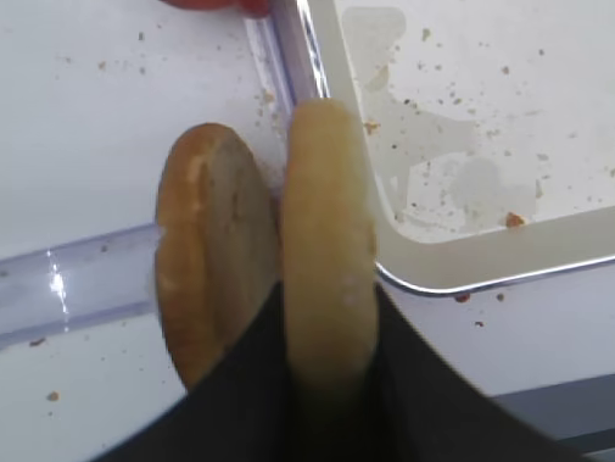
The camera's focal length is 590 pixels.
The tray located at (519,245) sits 8.4 inches from the camera.
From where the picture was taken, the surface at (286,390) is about 3.3 inches away.
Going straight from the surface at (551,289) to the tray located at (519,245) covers 1.2 inches.
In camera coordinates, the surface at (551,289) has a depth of 9.1 inches.
